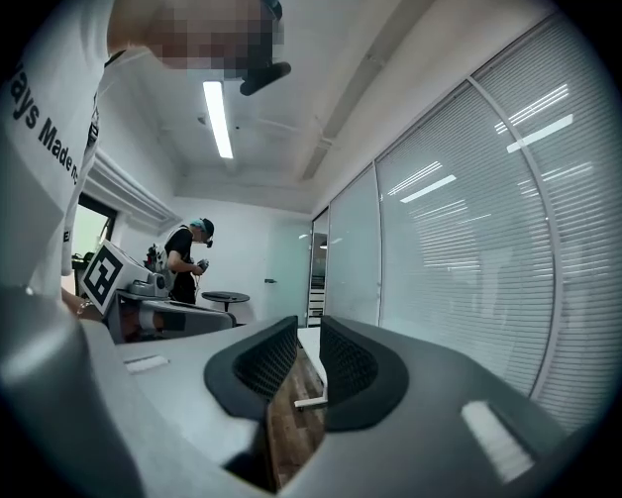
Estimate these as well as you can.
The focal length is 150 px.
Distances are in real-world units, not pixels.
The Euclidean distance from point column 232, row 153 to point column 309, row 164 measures 1.81 meters.
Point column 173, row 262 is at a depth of 0.93 meters.
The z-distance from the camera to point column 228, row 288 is 2.72 meters.
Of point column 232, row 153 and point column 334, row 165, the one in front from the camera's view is point column 232, row 153.
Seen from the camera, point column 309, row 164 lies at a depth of 3.19 meters.
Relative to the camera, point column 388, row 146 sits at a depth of 1.17 meters.
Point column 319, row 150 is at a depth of 2.76 meters.
